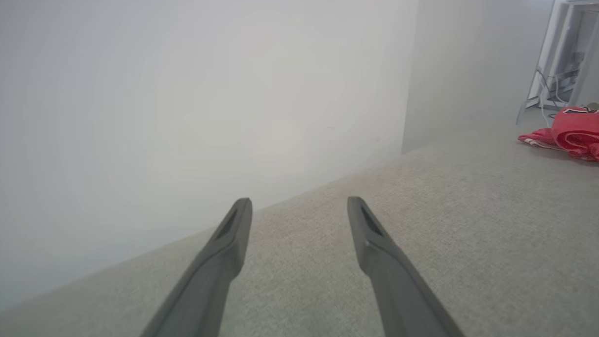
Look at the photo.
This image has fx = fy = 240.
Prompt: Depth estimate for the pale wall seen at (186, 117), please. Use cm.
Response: approximately 36 cm

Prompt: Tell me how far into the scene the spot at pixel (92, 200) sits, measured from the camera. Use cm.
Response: approximately 34 cm

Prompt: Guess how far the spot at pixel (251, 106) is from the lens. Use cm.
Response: approximately 41 cm

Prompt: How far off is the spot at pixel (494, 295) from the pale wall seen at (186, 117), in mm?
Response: approximately 402 mm

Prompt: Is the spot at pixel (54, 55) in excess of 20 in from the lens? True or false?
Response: false

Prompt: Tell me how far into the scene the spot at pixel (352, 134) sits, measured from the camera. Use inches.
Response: approximately 21 in

